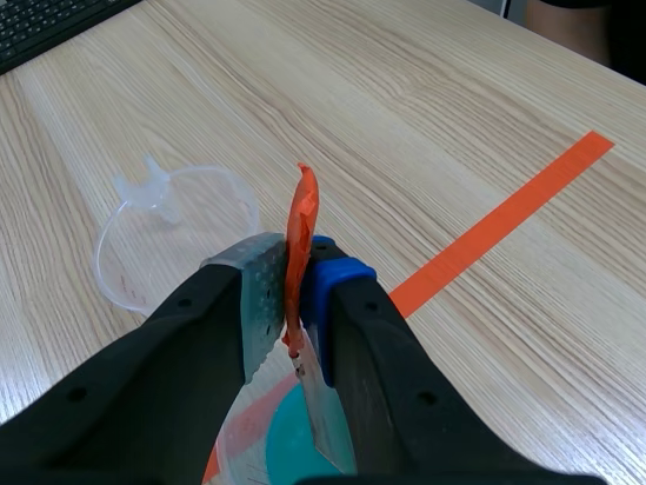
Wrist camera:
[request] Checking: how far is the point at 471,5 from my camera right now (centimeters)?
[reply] About 44 centimeters from the camera.
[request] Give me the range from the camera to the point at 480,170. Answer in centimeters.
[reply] Close to 34 centimeters.
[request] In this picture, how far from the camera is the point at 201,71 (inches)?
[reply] It's 19 inches away.
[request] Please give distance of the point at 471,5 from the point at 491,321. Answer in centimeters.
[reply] Around 32 centimeters.
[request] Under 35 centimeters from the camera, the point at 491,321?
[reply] Yes
